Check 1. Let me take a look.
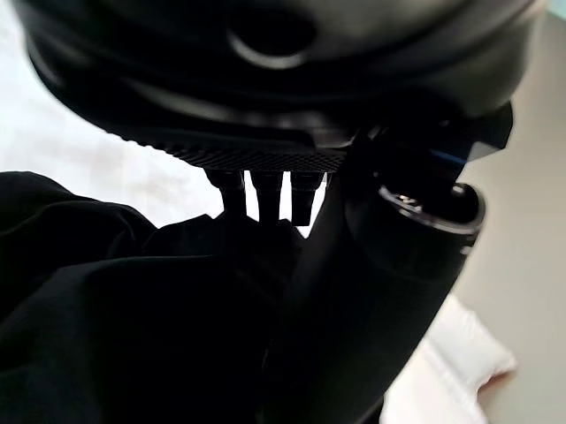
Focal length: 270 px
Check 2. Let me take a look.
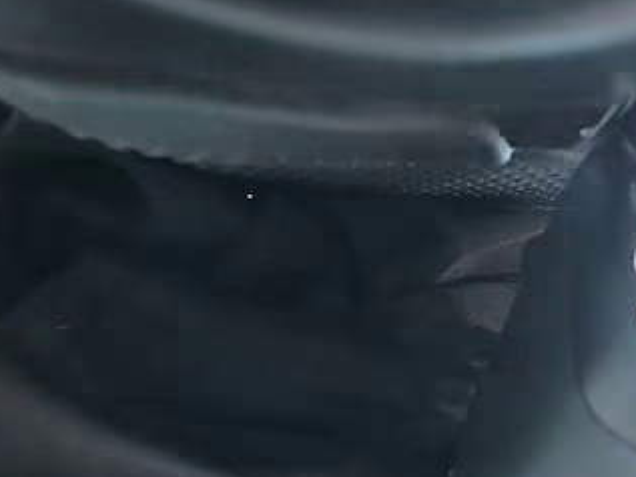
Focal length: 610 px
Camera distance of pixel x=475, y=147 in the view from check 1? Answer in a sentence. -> That's 6.1 cm.
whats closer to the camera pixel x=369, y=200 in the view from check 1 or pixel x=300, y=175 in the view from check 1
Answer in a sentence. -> Pixel x=369, y=200 in the view from check 1 is closer to the camera.
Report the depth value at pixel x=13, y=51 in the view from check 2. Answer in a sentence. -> That's 7.4 cm.
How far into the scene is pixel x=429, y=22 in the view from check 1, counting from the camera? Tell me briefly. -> Roughly 4.1 cm.
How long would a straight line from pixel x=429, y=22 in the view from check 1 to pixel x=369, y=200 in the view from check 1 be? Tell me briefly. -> Just about 3.2 cm.
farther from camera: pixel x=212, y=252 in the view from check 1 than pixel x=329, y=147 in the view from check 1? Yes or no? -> Yes.
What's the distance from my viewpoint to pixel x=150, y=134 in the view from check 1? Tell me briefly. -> Roughly 6.9 cm.
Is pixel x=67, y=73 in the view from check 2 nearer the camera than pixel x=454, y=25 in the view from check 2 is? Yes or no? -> No.
